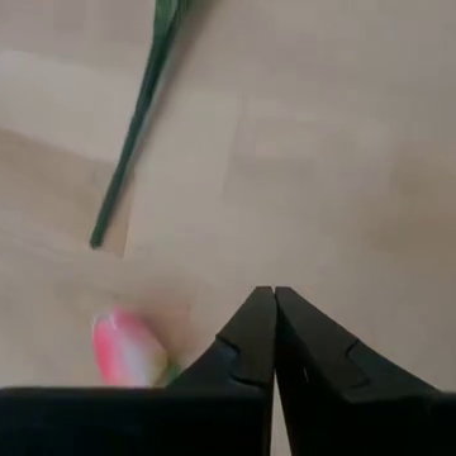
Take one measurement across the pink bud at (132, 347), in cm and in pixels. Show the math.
Physical span ≈ 3.3 cm
Edges: (94, 347), (161, 347)
Apparent span = 161 - 94 = 67 px
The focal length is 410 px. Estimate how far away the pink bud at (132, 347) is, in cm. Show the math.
Depth = focal length * physical span / apparent span = 410 * 3.3 / 67 = 20.2 cm
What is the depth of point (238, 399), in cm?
3.4
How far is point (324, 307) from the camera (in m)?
0.18
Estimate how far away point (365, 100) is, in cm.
16.0
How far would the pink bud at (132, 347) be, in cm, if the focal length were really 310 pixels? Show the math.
Depth = focal length * physical span / apparent span = 310 * 3.3 / 67 = 15.3 cm
